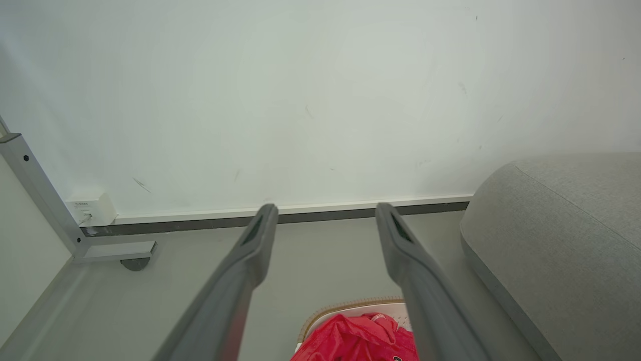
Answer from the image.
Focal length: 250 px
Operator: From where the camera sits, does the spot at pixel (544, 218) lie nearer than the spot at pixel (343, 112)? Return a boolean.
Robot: true
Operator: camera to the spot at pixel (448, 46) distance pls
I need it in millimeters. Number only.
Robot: 607
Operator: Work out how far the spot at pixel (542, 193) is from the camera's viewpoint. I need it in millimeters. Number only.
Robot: 463
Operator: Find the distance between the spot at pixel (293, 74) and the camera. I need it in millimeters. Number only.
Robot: 594
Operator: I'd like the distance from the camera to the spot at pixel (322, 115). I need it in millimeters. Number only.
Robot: 658
